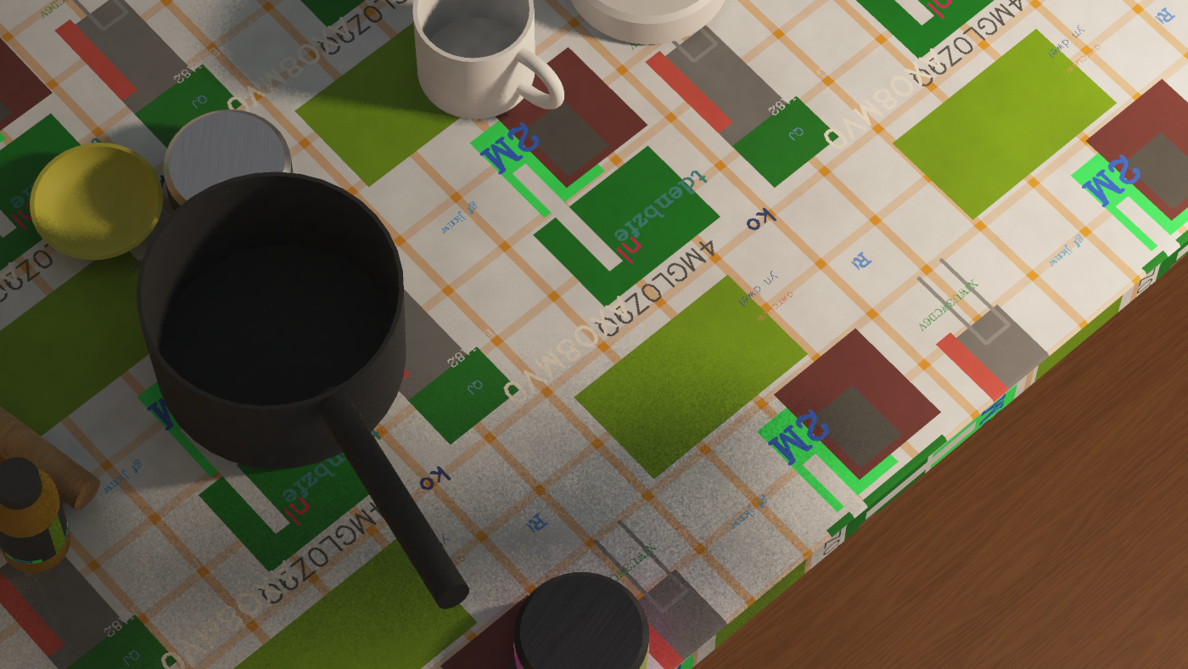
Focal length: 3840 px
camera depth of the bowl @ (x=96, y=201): 257cm
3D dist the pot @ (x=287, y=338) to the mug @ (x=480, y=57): 25cm
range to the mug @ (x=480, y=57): 262cm
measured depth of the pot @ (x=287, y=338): 253cm
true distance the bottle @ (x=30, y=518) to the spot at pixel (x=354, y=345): 26cm
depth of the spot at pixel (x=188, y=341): 253cm
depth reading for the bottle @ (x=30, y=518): 239cm
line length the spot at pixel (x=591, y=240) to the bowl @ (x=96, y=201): 33cm
